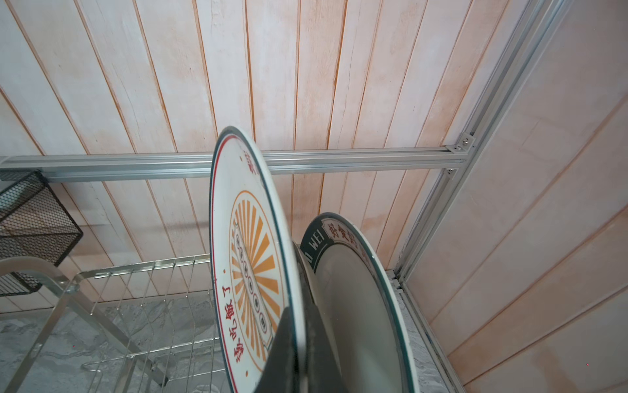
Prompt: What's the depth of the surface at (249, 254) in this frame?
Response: Somewhere near 0.16m.

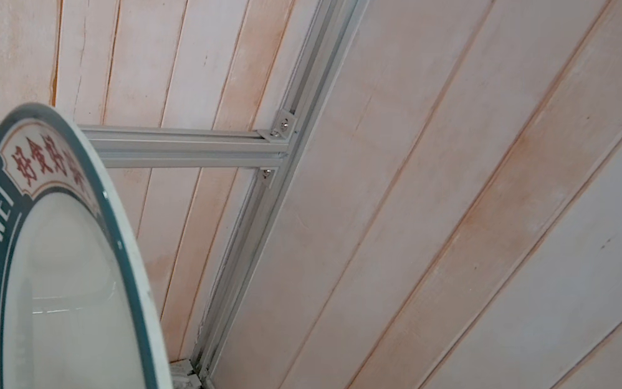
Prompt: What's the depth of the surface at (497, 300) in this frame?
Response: Somewhere near 0.43m.

